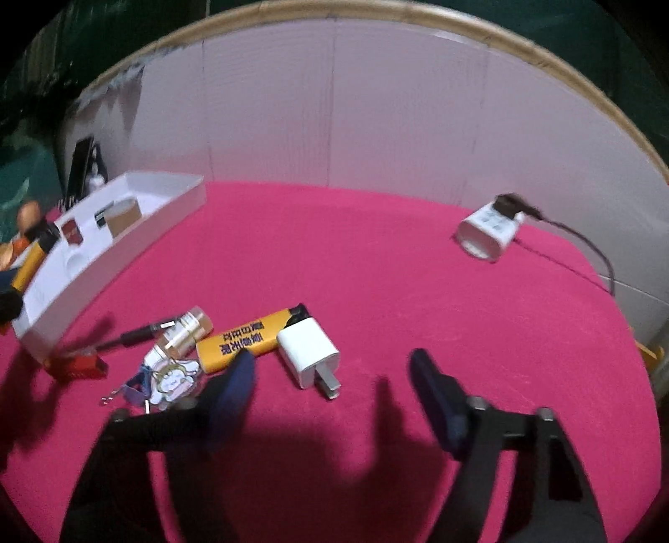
In this picture, how far from the camera is the spot at (x=467, y=347)? Tell me briefly. -> Seen from the camera, the spot at (x=467, y=347) lies at a depth of 6.2 in.
Depth of the spot at (x=285, y=234) from the viewer? Tell me briefly. -> From the viewpoint of this photo, the spot at (x=285, y=234) is 9.8 in away.
Checking: how far is the spot at (x=203, y=380) from my camera right now? Tell me briefly. -> In camera coordinates, the spot at (x=203, y=380) has a depth of 5.2 in.
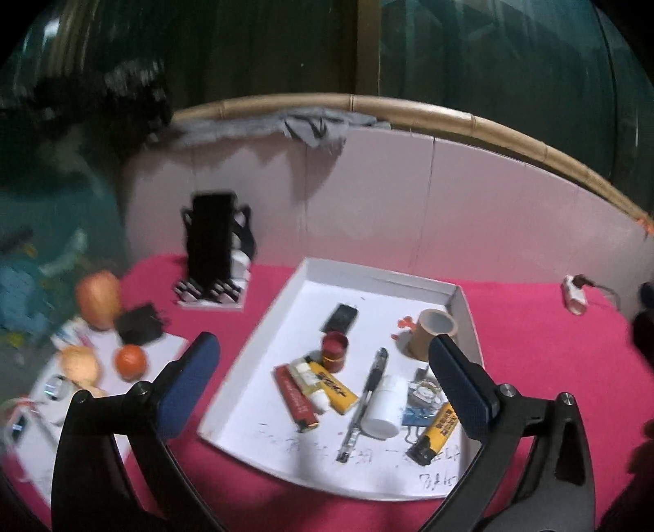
In this picture, how far from the camera is the spot at (x=275, y=381)? Tell me briefly. -> Seen from the camera, the spot at (x=275, y=381) lies at a depth of 9.7 in.
Depth of the spot at (x=305, y=131) from the viewer? Tell me briefly. -> From the viewpoint of this photo, the spot at (x=305, y=131) is 12.6 in away.
Checking: how far is the spot at (x=402, y=223) from my camera right now? Tell me briefly. -> In camera coordinates, the spot at (x=402, y=223) has a depth of 15.2 in.
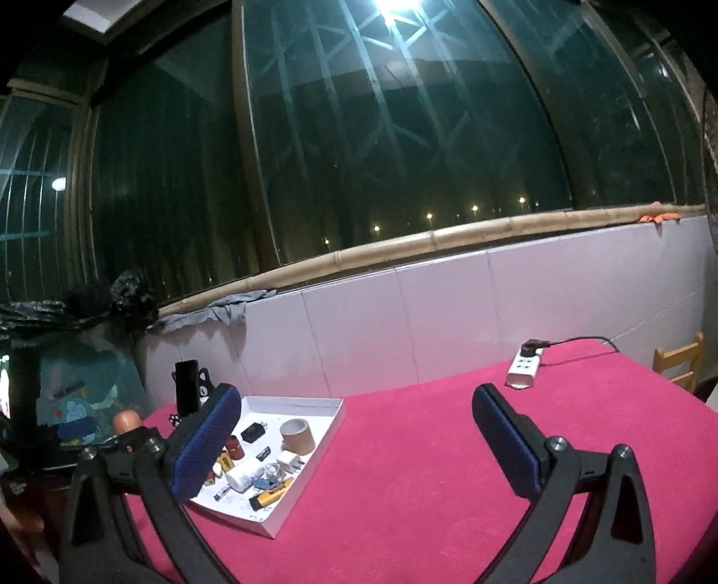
In this picture, how far from the camera is the spot at (x=233, y=355)? Tell me briefly. -> Seen from the camera, the spot at (x=233, y=355) lies at a depth of 22.7 in.
Depth of the spot at (x=429, y=425) from the viewer? Tell me briefly. -> From the viewpoint of this photo, the spot at (x=429, y=425) is 15.8 in away.
Checking: how far is the spot at (x=350, y=422) from my camera right now? Tell me briefly. -> In camera coordinates, the spot at (x=350, y=422) has a depth of 18.3 in.
